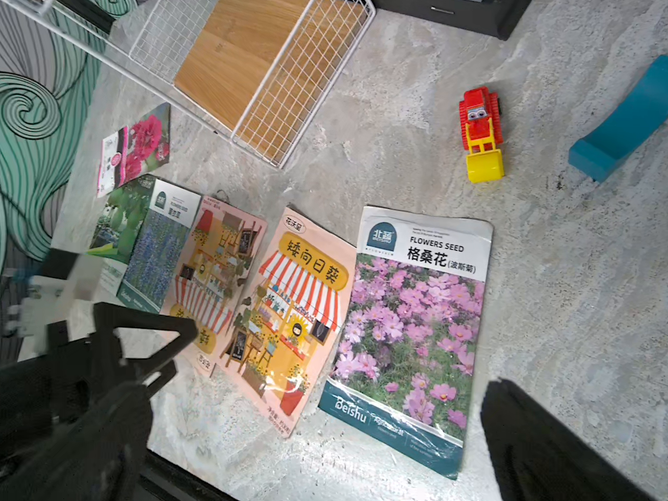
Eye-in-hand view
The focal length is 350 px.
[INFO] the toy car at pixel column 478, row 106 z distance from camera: 27.1 centimetres
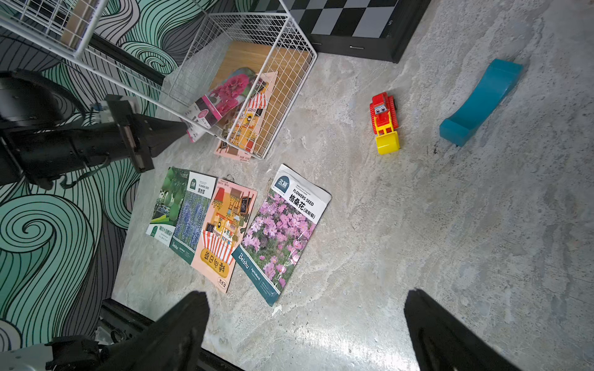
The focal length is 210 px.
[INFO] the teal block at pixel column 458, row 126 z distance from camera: 20.6 centimetres
